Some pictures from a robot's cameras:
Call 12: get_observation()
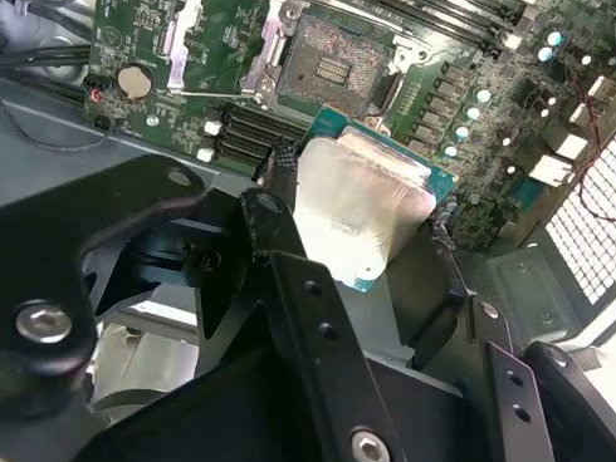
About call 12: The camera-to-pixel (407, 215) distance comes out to 6 in.
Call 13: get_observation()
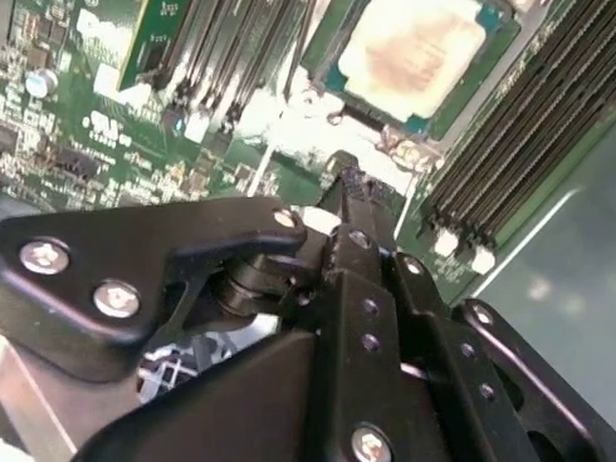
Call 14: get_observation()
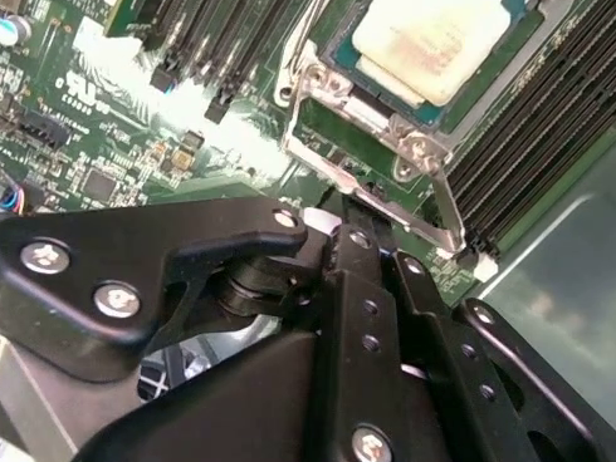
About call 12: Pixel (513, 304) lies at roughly 12 in from the camera.
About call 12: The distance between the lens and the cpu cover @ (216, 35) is 12 in.
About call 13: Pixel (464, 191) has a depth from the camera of 8 in.
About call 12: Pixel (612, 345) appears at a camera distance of 10 in.
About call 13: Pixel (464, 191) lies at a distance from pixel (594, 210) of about 2 in.
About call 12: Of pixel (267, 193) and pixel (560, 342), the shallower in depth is pixel (267, 193).
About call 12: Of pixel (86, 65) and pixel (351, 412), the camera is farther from pixel (86, 65).
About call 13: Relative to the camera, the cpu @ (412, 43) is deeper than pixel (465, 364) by 4 in.
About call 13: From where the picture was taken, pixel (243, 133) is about 8 in away.
